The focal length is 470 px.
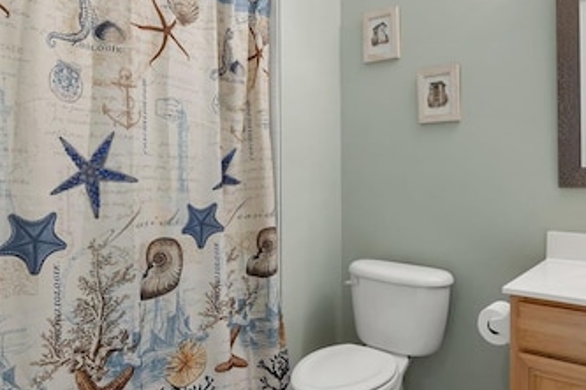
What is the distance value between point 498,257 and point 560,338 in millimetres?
611

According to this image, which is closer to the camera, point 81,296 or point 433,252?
point 81,296

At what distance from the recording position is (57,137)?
4.50 ft

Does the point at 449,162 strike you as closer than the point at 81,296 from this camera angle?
No

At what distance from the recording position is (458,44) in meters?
1.89

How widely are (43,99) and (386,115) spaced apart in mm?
1358

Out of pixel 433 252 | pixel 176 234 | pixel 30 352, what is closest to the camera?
pixel 30 352

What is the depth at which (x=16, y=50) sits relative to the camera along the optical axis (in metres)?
1.30

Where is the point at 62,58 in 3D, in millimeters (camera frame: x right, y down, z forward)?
(-636, -384, 1374)

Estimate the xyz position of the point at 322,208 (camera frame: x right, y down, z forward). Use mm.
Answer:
(152, 59, 2225)

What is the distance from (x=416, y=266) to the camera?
202 centimetres

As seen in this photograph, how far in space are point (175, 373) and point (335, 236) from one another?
95cm

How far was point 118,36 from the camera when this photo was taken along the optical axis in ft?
4.90

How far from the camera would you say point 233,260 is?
6.15ft

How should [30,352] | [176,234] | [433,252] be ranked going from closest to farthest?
[30,352] → [176,234] → [433,252]

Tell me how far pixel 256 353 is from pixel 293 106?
1.05m

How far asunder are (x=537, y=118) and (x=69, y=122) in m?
1.59

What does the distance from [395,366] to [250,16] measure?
4.80ft

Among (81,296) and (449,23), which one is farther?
(449,23)

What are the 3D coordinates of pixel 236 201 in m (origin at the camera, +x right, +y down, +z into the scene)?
(-0.21, 0.02, 1.88)

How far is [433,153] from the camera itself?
1.99 m

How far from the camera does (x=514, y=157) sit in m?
1.77

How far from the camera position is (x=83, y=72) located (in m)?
1.42
